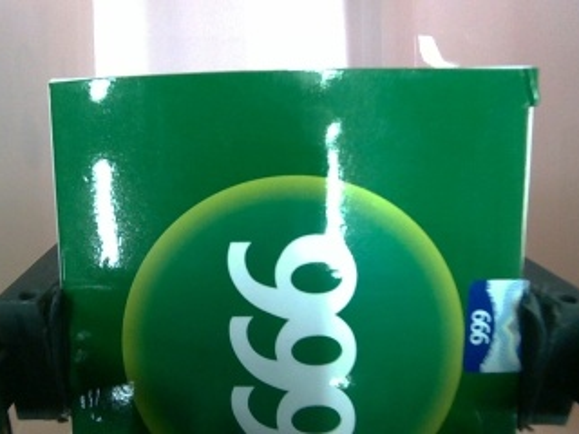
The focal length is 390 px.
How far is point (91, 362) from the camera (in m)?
0.072
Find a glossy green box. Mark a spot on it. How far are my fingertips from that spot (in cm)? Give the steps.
Where the fingertips would meet: pixel (267, 239), depth ≈ 11.2 cm
Glossy green box: pixel (292, 203), depth ≈ 6.6 cm
Ahead = object depth - fingertip depth = 6.6 - 11.2 = -4.6 cm
Right of the fingertips ≈ 0.1 cm
Down from the fingertips ≈ -0.9 cm
Total distance = √(ahead² + right² + down²) = √((-4.6)² + 0.1² + (-0.9)²) = 4.7 cm
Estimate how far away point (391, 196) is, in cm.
6.6
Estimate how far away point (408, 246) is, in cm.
6.7
